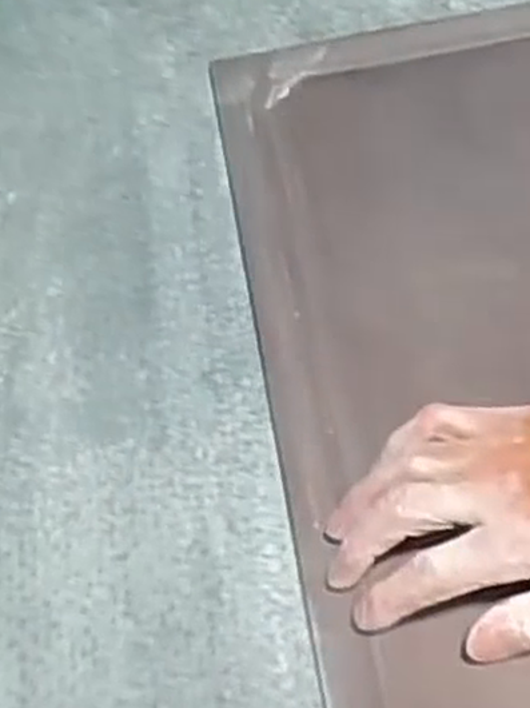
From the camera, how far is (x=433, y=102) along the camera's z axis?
0.627m

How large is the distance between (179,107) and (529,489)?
13.00 inches

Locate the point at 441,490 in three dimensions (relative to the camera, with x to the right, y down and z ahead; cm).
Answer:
(8.1, 6.2, 48.0)

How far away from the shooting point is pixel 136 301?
594mm

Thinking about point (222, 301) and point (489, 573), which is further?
point (222, 301)

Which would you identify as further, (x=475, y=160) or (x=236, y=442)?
(x=475, y=160)

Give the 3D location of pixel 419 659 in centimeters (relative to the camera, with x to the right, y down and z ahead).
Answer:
(7.1, 13.9, 48.5)

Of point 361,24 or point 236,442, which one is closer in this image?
point 236,442

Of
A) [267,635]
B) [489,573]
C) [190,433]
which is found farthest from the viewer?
[190,433]

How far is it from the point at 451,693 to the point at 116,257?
0.978 ft

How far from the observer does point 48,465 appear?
560 millimetres

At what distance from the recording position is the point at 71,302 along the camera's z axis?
59.8cm

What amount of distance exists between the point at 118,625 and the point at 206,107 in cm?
31.1

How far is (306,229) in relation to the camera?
1.948ft

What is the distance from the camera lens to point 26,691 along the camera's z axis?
51.2cm

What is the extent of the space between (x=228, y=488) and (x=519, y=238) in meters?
0.210

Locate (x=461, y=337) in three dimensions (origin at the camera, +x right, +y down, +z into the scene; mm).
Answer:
(106, -9, 558)

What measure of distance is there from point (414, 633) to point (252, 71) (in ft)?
1.152

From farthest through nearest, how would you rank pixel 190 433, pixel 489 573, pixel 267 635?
pixel 190 433, pixel 267 635, pixel 489 573

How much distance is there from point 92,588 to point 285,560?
9.5 centimetres

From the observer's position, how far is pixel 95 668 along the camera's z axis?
1.677 ft

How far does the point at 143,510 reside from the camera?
542 millimetres

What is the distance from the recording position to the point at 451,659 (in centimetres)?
48.4
